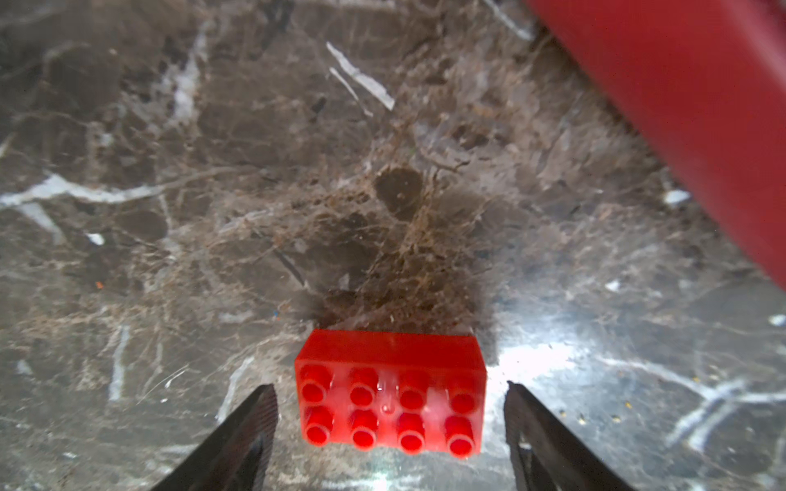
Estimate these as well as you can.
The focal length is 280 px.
[INFO] viewer distance to the eight-stud red brick seen at (391, 399): 91 mm.
[INFO] alignment offset from the gripper axis to the eight-stud red brick seen at (391, 399): Right by 1 mm, up by 5 mm.
